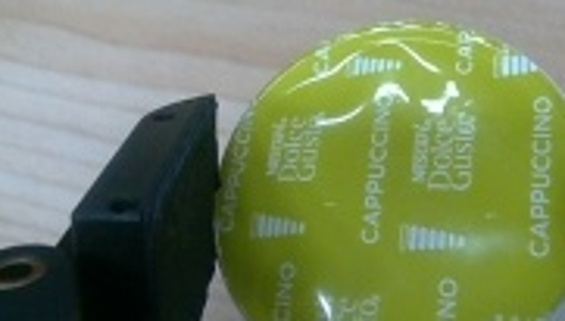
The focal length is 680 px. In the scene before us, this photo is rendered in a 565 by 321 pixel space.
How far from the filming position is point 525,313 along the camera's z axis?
0.257ft

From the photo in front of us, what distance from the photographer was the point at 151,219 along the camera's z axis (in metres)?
0.069

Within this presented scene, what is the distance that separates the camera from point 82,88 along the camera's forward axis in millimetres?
173

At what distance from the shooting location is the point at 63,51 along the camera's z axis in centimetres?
17.9

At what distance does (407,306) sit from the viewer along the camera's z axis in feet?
0.262

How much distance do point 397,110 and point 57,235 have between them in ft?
0.319

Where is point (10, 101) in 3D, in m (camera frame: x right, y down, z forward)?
(-0.067, -0.015, 0.172)

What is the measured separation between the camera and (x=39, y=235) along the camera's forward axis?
0.504 feet

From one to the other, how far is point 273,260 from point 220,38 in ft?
0.347

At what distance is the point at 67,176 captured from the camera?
16.1cm

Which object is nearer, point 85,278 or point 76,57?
point 85,278

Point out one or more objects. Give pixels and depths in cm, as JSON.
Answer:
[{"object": "yellow-lidded capsule", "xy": [407, 207], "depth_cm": 8.1}]

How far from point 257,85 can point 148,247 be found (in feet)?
0.349

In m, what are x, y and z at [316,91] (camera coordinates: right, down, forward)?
(0.005, -0.009, 0.087)

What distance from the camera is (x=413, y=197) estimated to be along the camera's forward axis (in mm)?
81

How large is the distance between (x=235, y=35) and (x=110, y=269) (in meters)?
0.118
